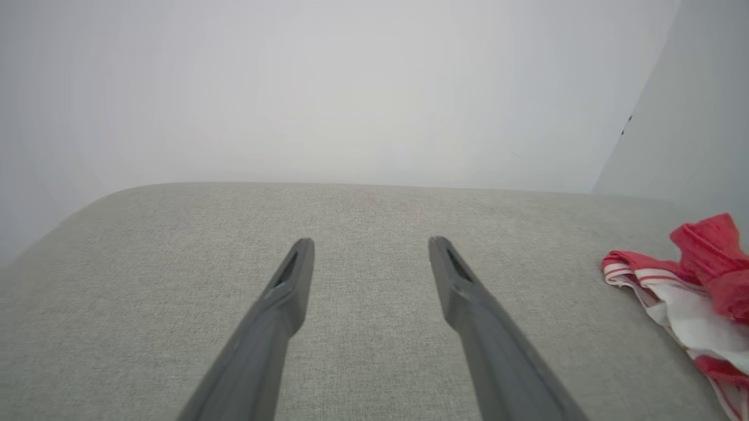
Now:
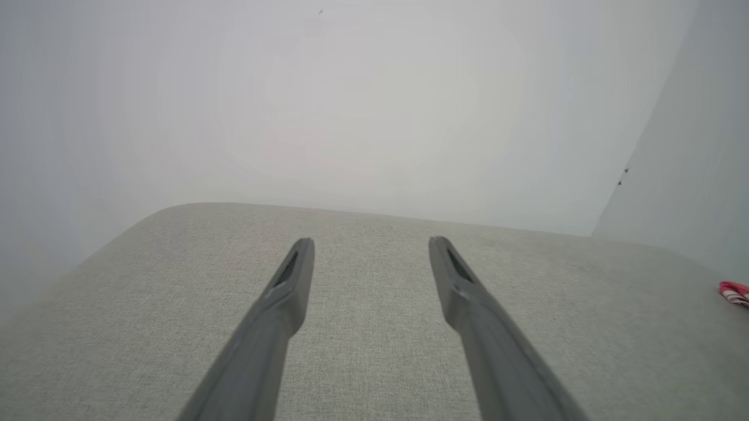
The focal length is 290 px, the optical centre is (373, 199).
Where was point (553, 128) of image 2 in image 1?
[553, 72]
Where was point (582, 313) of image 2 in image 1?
[606, 290]
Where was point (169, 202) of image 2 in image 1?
[119, 186]
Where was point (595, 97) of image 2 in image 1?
[600, 34]
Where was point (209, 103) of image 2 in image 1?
[145, 63]
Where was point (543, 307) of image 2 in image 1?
[560, 288]
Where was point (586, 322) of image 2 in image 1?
[612, 302]
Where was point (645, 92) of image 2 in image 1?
[654, 27]
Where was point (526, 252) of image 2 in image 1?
[532, 219]
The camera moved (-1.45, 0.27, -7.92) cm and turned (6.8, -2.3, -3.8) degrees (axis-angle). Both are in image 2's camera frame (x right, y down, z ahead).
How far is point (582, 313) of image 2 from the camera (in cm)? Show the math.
Same point in image 1: (606, 290)
Lens distortion: small
Without the rotation = (606, 290) rotated by (-6.8, 2.3, 3.8) degrees = (630, 351)
Parallax in x = 630 - 582 = 48 px
Pixels from centre = 630 - 373 = 257 px
Depth = (focal length · move right - pixels from centre · move ahead) / parallax = (290 · (-1.45) - 257 · (-7.92)) / 48 = (-420.5 - (-2035.44)) / 48 = 1614.94 / 48 = 33.6 cm
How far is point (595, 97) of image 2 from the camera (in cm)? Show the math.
Same point in image 1: (600, 34)
Lens distortion: too large to triangulate
Depth by eye ≈ 66.8 cm
